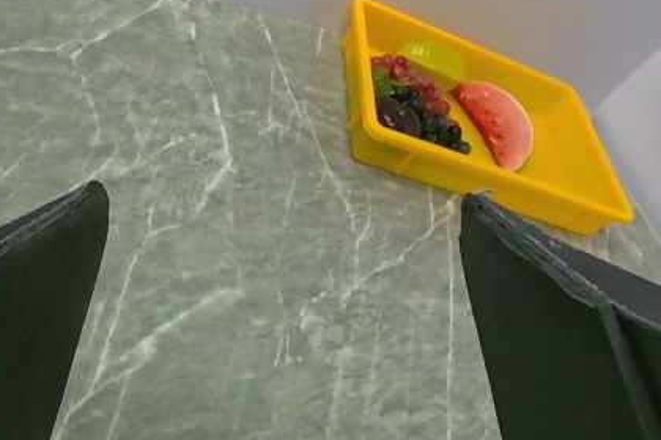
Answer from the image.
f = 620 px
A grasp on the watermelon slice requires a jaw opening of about 2.5 inches.
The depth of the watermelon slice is 31.8 inches.
